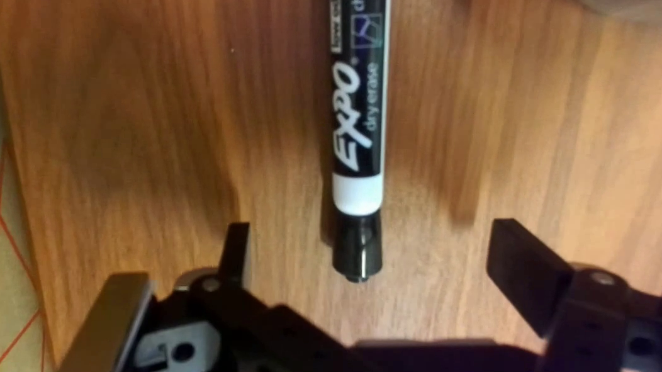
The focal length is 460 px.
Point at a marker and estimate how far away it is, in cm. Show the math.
Pixel: (359, 102)
Endpoints: (334, 120), (385, 120)
Size in pixels = 385 - 334 = 51 px
Physical size: about 1.6 cm
Distance from the camera = focal length * physical size / size in pixels = 460 * 1.6 / 51 = 14.4 cm
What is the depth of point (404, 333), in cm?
19.3
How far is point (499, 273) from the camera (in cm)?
15.3
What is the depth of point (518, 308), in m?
0.14
